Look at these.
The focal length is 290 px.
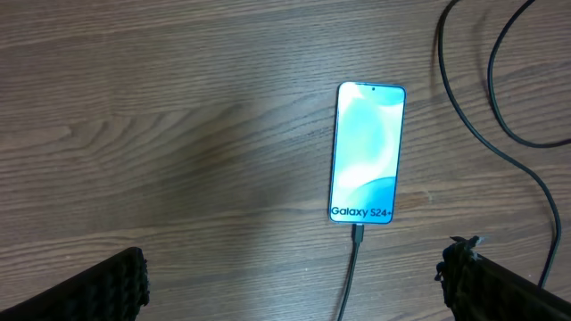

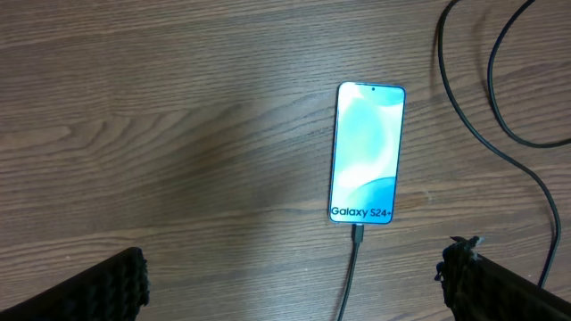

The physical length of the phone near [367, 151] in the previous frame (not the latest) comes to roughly 0.157 m.
